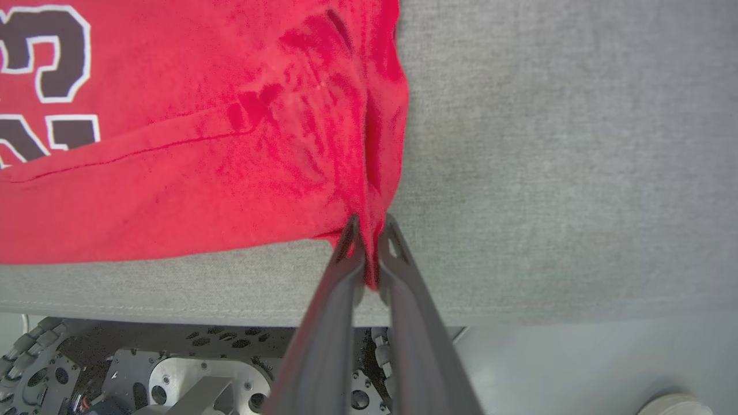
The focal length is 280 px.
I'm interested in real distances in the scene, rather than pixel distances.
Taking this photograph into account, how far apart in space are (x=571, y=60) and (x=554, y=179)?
4.8cm

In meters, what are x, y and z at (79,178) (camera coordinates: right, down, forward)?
(-0.139, -0.012, 0.130)

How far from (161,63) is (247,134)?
4.9cm

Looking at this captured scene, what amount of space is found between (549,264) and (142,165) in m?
0.19

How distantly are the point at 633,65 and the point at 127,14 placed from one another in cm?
21.3

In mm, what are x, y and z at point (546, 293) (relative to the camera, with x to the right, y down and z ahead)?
(84, 42, 129)

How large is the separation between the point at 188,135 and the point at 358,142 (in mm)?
76

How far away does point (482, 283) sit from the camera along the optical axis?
0.13 meters

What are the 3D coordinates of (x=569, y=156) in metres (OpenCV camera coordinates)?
(0.085, -0.020, 0.115)

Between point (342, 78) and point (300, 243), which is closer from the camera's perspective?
point (342, 78)

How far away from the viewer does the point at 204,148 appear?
12.3 cm

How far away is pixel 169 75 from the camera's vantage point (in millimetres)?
120

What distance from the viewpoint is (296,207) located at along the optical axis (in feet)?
0.41

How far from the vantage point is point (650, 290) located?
0.407ft

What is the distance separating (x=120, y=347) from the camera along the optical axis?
14.29 inches

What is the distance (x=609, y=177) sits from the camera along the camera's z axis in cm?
11.5

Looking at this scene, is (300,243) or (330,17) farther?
(300,243)

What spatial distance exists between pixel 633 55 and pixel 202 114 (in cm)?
18.0

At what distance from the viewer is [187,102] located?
4.77 inches

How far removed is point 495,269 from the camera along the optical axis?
12.8 cm
